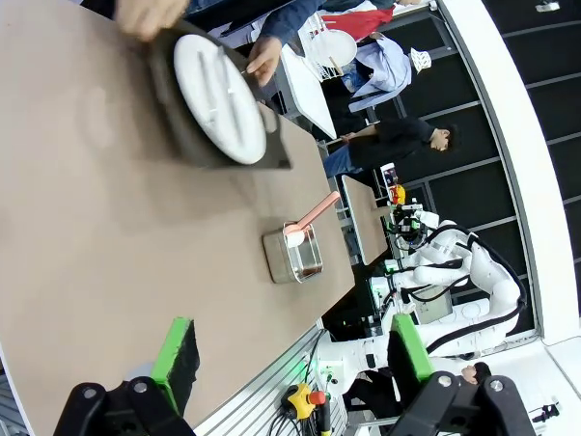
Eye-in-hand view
(1) Which one's nearer, point column 500, row 8 or point column 318, row 80?
Solution: point column 318, row 80
(2) Is point column 325, row 249 set back farther from the camera than point column 558, row 63? Return a boolean.
Solution: False
(3) What's the distance from my viewpoint to point column 580, row 105 (centimetres)? Round it.
Solution: 338
(4) distance point column 580, row 105 and point column 527, row 339
In centimetres, please. Round it.
Solution: 333
(5) How far is point column 384, row 349 from where the picture was taken (centimetres)? Round it.
Solution: 105
(6) So how far away from us is point column 527, row 339 in this picture (centimetres)? Round it.
Solution: 395
(7) dist point column 318, row 80 to point column 384, row 349 (centimetres)? Round it.
Solution: 144
(8) Tell me the distance between point column 558, row 63 and point column 325, row 249. In centimetres, please. Round it.
Solution: 484
